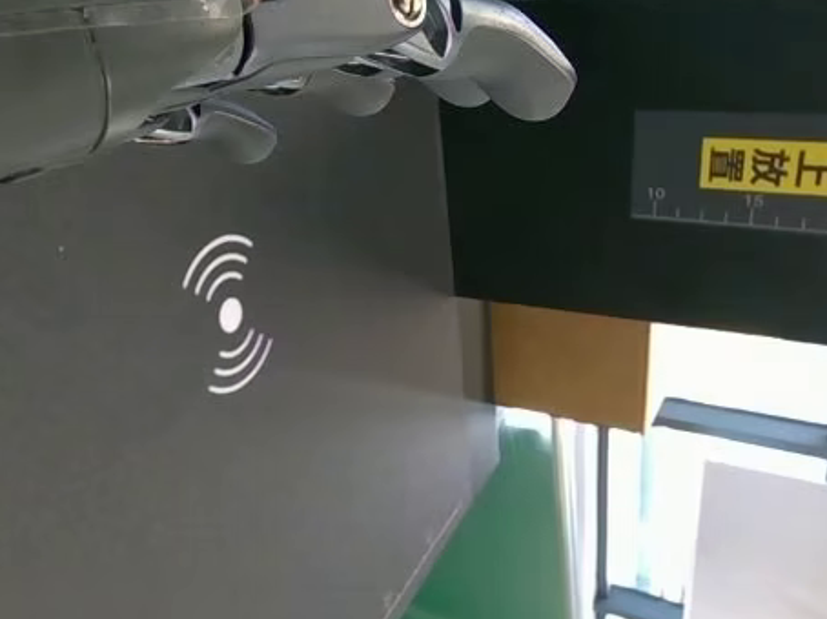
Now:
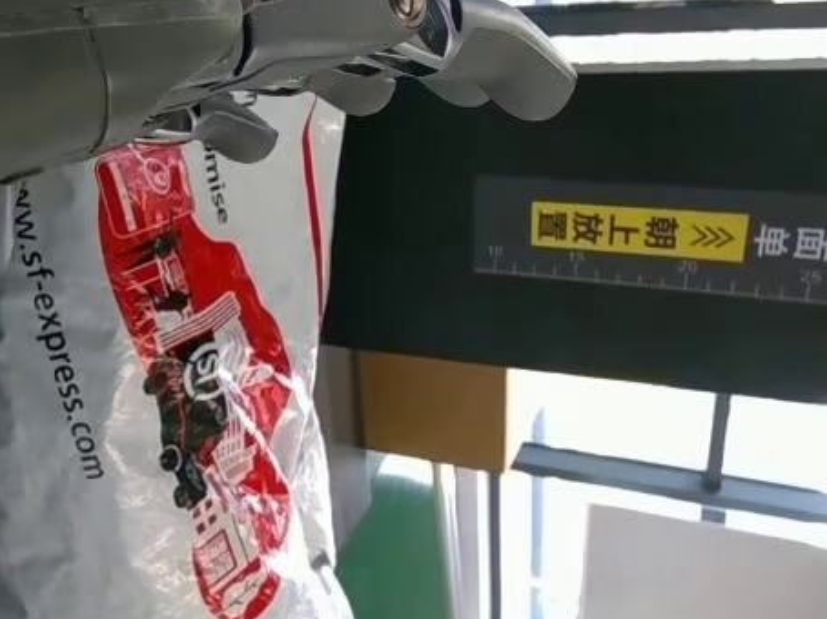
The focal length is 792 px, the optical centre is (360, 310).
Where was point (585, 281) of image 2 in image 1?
[763, 228]
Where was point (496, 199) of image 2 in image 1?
[659, 136]
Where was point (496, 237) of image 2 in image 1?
[658, 179]
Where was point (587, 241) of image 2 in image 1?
[768, 182]
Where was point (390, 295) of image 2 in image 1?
[533, 244]
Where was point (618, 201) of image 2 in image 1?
[810, 135]
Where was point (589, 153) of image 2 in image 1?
[778, 80]
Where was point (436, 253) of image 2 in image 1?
[587, 198]
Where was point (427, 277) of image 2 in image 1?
[575, 224]
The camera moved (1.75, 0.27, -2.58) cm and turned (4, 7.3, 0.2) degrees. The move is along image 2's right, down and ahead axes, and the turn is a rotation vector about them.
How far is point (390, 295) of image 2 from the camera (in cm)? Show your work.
Same point in image 1: (533, 244)
Lens distortion: small
Corrected for the turn = (533, 244) rotated by (-4, -7.3, -0.2) degrees = (429, 300)
Shift in x = 429 − 390 = 39 px
Pixels from centre = 429 − 360 = 69 px
Depth = (focal length × move right − pixels from centre × move ahead) / shift = (792 × 1.75 − 69 × (-2.58)) / 39 = (1386 − (-178.02)) / 39 = 1564.02 / 39 = 40.1 cm
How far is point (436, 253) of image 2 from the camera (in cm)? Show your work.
Same point in image 1: (587, 198)
Lens distortion: small
Corrected for the turn = (587, 198) rotated by (-4, -7.3, -0.2) degrees = (480, 256)
Shift in x = 480 − 436 = 44 px
Pixels from centre = 480 − 360 = 120 px
Depth = (focal length × move right − pixels from centre × move ahead) / shift = (792 × 1.75 − 120 × (-2.58)) / 44 = (1386 − (-309.6)) / 44 = 1695.6 / 44 = 38.5 cm
